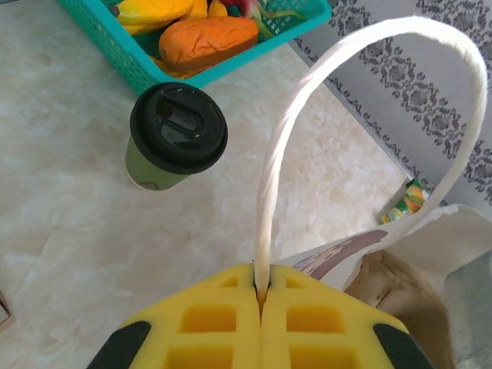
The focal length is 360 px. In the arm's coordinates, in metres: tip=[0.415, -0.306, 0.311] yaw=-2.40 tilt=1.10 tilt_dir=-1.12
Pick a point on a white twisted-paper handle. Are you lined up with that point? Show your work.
White twisted-paper handle: at (279, 138)
Spot straight below the gripper: (95, 349)
Offset right in the image ≈ -0.013 m, after correcting for the viewing angle (in raw pixels, the point is right of the landing spot)
Offset up in the image ≈ 0.023 m
Image right, in the arm's axes = (cos(yaw), sin(yaw)) = (cos(-2.40), sin(-2.40)) = (-0.737, -0.675)
Image up, in the arm's axes = (-sin(yaw), cos(yaw)) = (0.675, -0.737)
Move = offset right * image right + offset up * image up = -0.013 * (-0.737, -0.675) + 0.023 * (0.675, -0.737) = (0.025, -0.008) m
Target = tip + move = (0.415, -0.306) + (0.025, -0.008) = (0.440, -0.314) m
Length of the move = sqrt(0.025^2 + (-0.008)^2) = 0.026 m
Lined up (within 0.02 m)? 0.026 >= 0.02, so no
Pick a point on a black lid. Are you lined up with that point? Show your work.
Black lid: at (177, 124)
Spot straight below the gripper: (95, 349)
Offset right in the image ≈ 0.010 m
Offset up in the image ≈ 0.165 m
Image right, in the arm's axes = (cos(yaw), sin(yaw)) = (cos(-2.40), sin(-2.40)) = (-0.737, -0.675)
Image up, in the arm's axes = (-sin(yaw), cos(yaw)) = (0.675, -0.737)
Move = offset right * image right + offset up * image up = 0.010 * (-0.737, -0.675) + 0.165 * (0.675, -0.737) = (0.104, -0.128) m
Target = tip + move = (0.415, -0.306) + (0.104, -0.128) = (0.519, -0.434) m
Length of the move = sqrt(0.104^2 + (-0.128)^2) = 0.165 m
Lined up (within 0.02 m)? 0.165 >= 0.02, so no
